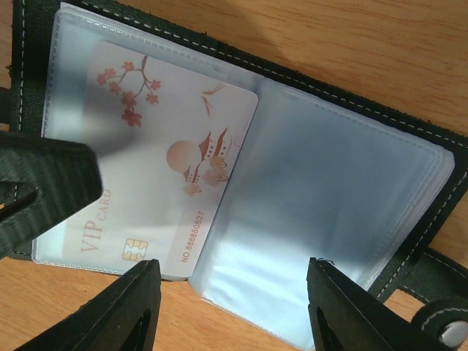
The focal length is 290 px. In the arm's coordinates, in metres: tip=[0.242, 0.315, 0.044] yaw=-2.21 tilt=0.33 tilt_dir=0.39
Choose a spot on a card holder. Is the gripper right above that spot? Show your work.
Card holder: pixel (341, 178)
Going straight down, the gripper lands at: (247, 246)
Gap right in the image ~ 0.032 m
Gap up in the image ~ 0.029 m
Image right, in the arm's axes = (cos(yaw), sin(yaw)) = (cos(-2.21), sin(-2.21)) = (-0.597, -0.803)
Image up, in the arm's axes = (-sin(yaw), cos(yaw)) = (0.803, -0.597)
Move = gap right * image right + gap up * image up = 0.032 * (-0.597, -0.803) + 0.029 * (0.803, -0.597) = (0.004, -0.043) m
Goal = tip + move = (0.242, 0.315) + (0.004, -0.043) = (0.246, 0.272) m
Length of the move = sqrt(0.004**2 + (-0.043)**2) = 0.043 m
Lined up (within 0.02 m)? 0.043 >= 0.02, so no
